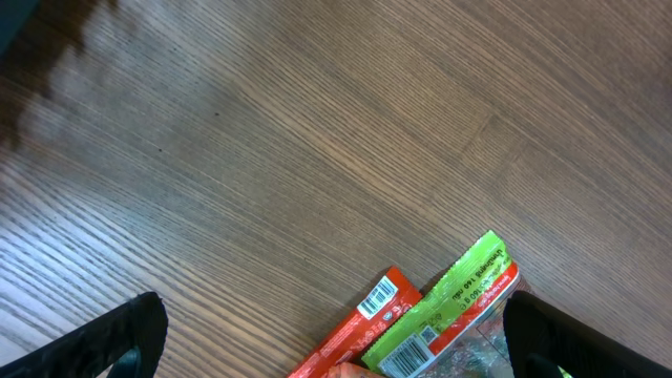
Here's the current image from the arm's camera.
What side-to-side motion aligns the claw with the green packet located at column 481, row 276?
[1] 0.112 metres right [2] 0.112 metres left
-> [1]
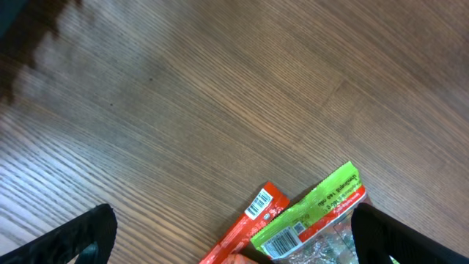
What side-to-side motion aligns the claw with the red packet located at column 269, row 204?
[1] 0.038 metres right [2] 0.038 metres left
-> [1]
